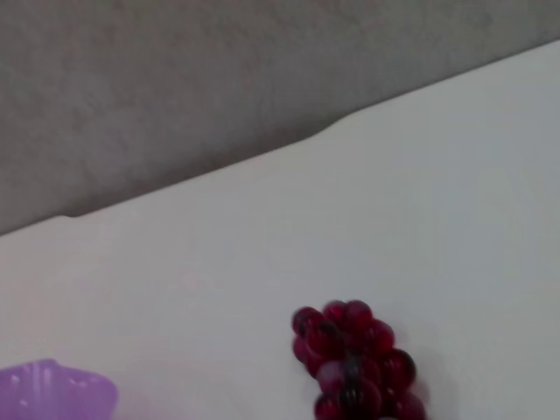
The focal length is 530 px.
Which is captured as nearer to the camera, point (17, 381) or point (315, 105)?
point (17, 381)

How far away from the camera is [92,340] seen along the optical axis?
0.423 m

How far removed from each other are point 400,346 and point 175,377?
5.94 inches

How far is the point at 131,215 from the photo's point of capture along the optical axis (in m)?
0.591

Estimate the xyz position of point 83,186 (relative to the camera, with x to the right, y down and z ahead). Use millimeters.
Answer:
(-254, -31, 670)

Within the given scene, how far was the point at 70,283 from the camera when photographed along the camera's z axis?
20.43 inches

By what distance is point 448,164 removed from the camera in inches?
16.16

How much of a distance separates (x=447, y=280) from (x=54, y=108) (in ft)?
1.588

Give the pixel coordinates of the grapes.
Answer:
(355, 362)

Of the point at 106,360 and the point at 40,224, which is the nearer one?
the point at 106,360

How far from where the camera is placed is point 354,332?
0.281m

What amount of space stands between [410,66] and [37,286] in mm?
436

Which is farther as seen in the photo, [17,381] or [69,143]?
[69,143]

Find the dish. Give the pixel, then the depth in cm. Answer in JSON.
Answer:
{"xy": [57, 390], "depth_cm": 32.2}

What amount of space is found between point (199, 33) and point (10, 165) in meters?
0.311

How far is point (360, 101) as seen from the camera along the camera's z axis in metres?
0.551

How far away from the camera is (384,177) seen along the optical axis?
43.3 cm

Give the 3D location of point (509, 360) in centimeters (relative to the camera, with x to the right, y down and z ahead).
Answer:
(10.8, 7.2, 25.9)

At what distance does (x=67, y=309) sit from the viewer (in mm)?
480
